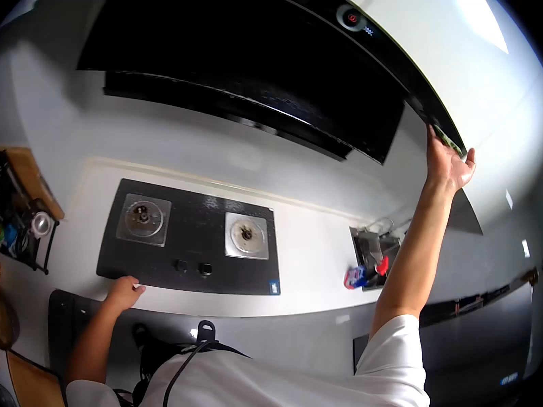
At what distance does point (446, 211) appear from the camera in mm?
276

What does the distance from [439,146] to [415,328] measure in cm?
33.4

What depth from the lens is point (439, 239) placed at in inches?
11.01

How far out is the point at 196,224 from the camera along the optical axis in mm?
819

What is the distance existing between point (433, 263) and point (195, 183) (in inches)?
35.27

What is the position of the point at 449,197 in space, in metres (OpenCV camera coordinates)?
(0.318, -0.016, 0.271)

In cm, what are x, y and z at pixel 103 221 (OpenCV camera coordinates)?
(-66.4, 6.4, 62.5)

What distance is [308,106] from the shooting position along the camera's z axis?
1.485ft

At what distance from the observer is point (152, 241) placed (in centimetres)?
68.7

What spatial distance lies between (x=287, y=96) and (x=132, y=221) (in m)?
0.709

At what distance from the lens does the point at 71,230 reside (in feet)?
1.811

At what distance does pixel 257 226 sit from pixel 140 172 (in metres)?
0.592

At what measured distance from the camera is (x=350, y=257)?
1184mm

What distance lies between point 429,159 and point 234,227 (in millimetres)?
784

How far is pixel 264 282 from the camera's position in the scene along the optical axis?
84.6 centimetres

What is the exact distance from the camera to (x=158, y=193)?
0.801 m

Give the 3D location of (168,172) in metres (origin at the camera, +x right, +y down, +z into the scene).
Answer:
(-0.450, -0.141, 0.833)

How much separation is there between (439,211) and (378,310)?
21.0 cm
